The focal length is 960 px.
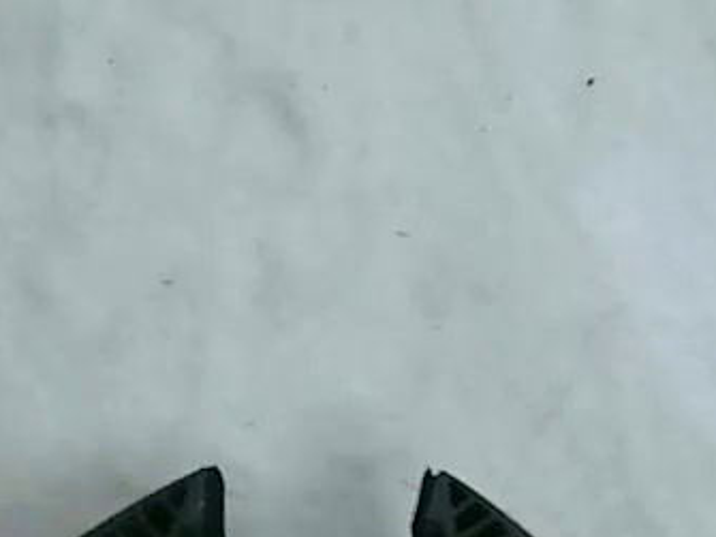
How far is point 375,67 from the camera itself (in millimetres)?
202

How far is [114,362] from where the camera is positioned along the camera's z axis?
185mm

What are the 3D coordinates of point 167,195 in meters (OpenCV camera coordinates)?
(-0.038, -0.015, 0.193)

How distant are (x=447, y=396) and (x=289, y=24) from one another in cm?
8.3

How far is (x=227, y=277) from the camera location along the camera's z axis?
0.191m

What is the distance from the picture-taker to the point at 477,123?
0.666ft

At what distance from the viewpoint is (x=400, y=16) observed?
8.09 inches

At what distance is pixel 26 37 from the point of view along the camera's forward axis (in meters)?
0.196

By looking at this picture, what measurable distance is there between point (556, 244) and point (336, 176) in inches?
1.83

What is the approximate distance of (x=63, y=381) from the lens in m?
0.184

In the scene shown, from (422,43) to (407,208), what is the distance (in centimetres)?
3.5

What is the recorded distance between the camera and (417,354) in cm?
19.2

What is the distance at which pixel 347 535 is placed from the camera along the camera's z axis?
183mm

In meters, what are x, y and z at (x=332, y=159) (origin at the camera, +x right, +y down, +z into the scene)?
(-0.005, -0.022, 0.198)

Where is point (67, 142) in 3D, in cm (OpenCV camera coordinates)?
(-5.9, -2.5, 19.3)

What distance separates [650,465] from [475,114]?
0.078 meters

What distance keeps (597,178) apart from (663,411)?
0.049 metres

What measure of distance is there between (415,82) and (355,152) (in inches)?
0.77
